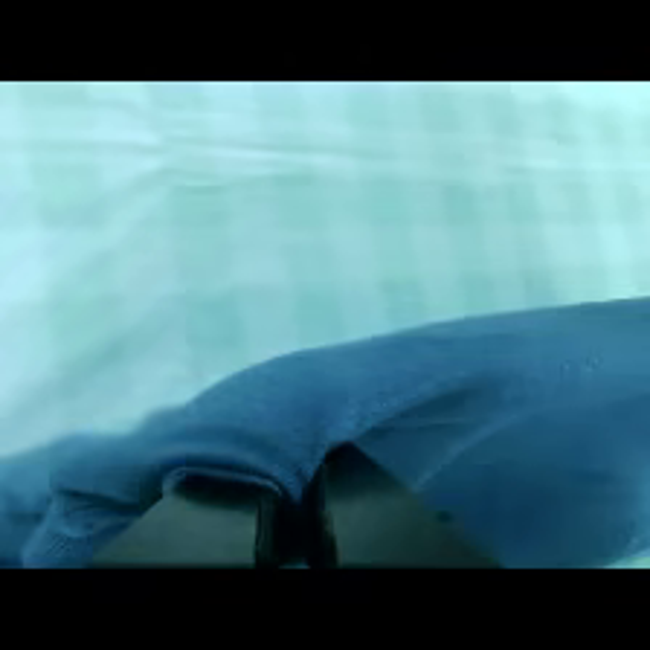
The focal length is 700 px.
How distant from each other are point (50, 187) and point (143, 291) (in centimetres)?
7.9

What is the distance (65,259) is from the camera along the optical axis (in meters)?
0.396

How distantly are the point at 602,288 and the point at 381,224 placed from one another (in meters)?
0.254

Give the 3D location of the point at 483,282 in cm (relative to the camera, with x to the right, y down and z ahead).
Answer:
(14.6, -4.3, 56.6)

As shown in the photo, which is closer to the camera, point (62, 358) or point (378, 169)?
point (62, 358)

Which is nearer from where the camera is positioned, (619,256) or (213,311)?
(213,311)

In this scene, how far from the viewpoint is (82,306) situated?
0.395 meters

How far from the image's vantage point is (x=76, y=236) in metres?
0.402

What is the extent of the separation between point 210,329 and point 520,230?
0.312 metres

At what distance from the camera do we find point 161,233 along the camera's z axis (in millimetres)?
430

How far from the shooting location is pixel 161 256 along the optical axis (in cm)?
42.7

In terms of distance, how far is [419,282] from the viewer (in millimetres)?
531

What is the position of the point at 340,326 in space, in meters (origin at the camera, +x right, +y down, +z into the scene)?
(0.026, -0.007, 0.485)

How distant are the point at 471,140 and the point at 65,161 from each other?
13.57 inches

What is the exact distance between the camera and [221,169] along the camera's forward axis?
46.4 centimetres

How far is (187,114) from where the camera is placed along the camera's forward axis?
0.460 m

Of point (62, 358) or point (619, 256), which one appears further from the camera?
point (619, 256)

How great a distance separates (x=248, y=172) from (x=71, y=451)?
0.218 m

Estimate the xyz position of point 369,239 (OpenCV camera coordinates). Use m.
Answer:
(0.049, -0.072, 0.515)

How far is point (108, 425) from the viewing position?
1.270 ft

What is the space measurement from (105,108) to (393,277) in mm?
229
